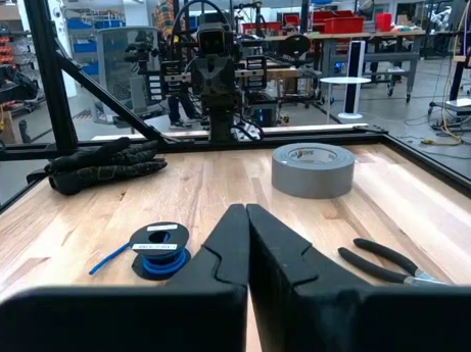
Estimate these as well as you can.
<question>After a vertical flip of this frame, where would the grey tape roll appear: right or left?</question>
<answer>Right.</answer>
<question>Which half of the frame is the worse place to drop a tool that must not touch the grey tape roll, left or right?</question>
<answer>Right.</answer>
